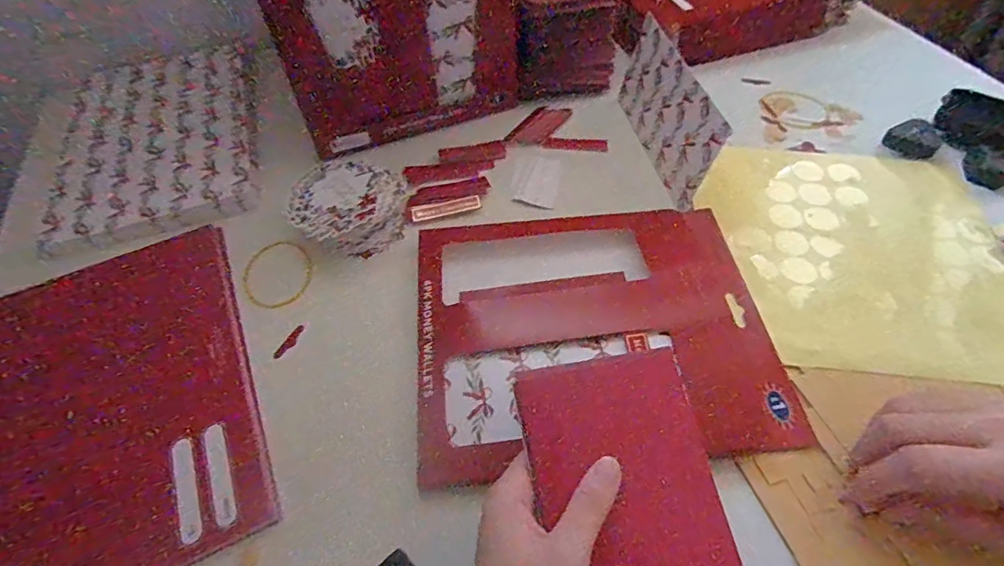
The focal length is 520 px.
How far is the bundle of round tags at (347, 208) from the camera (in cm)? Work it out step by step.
Edge pixels: (286, 208), (404, 208)
Real size ≈ 9.5 cm
Size in the image = 404 − 286 = 118 px
Depth = focal length × real size / size in the image = 520 × 9.5 / 118 = 41.9 cm
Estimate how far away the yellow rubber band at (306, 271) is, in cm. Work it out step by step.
Edge pixels: (242, 275), (312, 275)
Real size ≈ 5.5 cm
Size in the image = 312 − 242 = 70 px
Depth = focal length × real size / size in the image = 520 × 5.5 / 70 = 40.9 cm
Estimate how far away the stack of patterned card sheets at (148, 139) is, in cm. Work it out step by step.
Edge pixels: (46, 190), (258, 190)
Real size ≈ 20.3 cm
Size in the image = 258 − 46 = 212 px
Depth = focal length × real size / size in the image = 520 × 20.3 / 212 = 49.8 cm
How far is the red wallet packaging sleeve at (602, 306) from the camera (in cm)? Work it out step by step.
Edge pixels: (416, 471), (811, 428)
Real size ≈ 27.4 cm
Size in the image = √((811 − 416)² + (471 − 428)²) = 397 px
Depth = focal length × real size / size in the image = 520 × 27.4 / 397 = 35.9 cm
